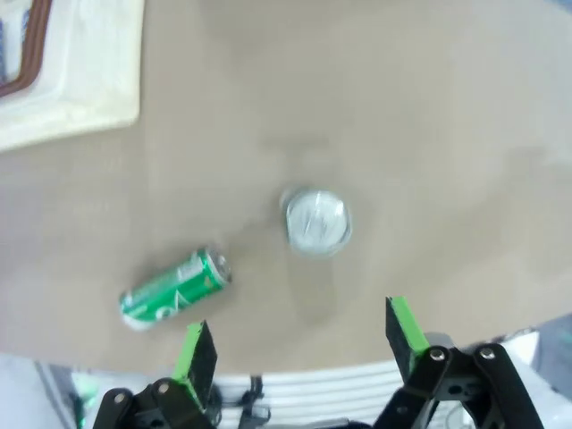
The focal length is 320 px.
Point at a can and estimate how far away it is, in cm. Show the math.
Pixel: (203, 274)
Edges: (165, 272), (184, 308)
Size in pixels = sqrt((184 - 165)^2 + (308 - 272)^2) = 41 px
Real size ≈ 4.3 cm
Distance = focal length * real size / size in pixels = 320 * 4.3 / 41 = 33.6 cm
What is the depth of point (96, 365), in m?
0.357
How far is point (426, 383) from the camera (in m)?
0.089
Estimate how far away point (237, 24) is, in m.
0.336
